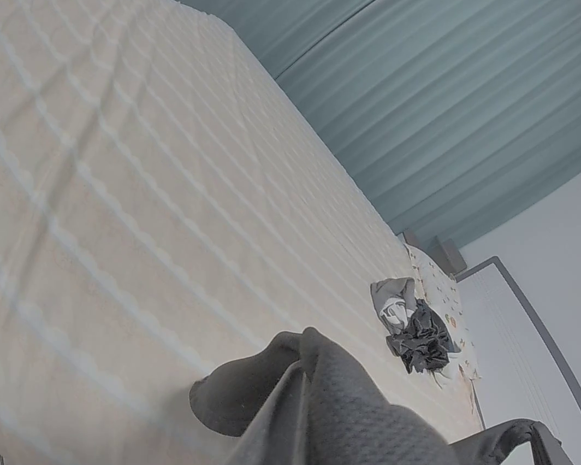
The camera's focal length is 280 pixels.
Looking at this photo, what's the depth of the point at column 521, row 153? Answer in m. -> 1.45
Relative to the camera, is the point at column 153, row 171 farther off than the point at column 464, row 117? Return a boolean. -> false
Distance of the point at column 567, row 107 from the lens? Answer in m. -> 1.22
